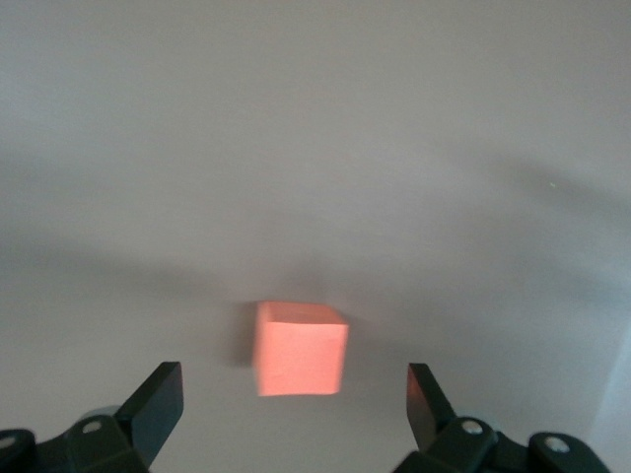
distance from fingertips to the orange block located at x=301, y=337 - 0.121m
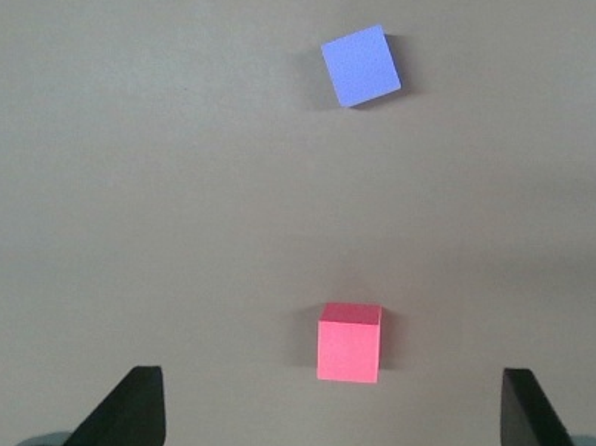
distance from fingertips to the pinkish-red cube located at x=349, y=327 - 0.416m
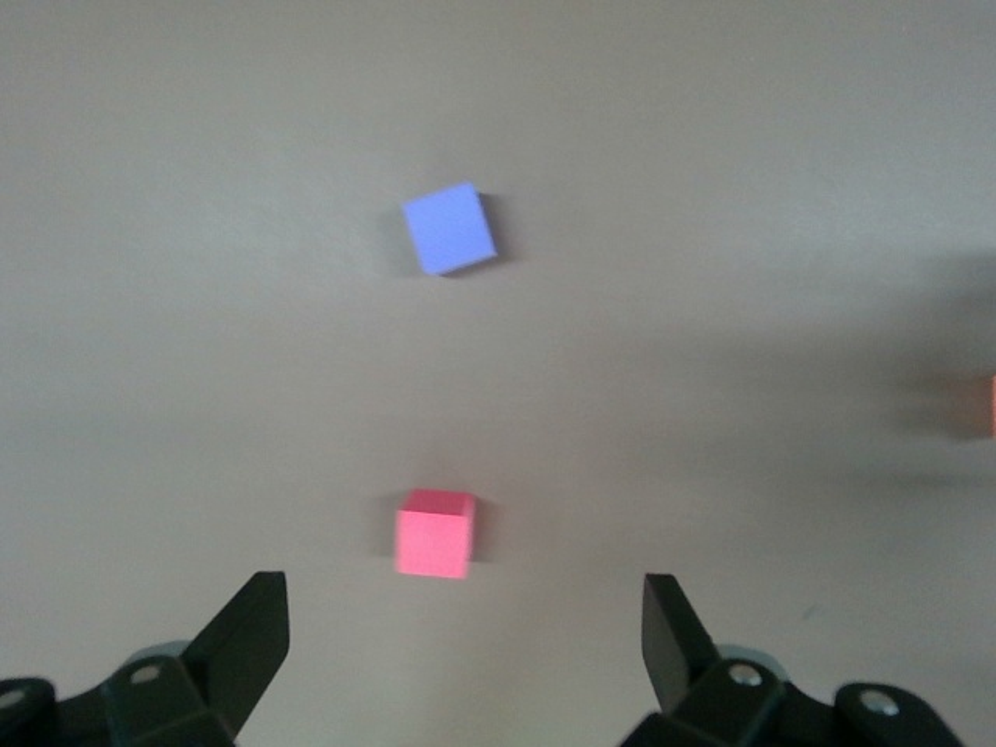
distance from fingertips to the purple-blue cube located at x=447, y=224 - 0.391m
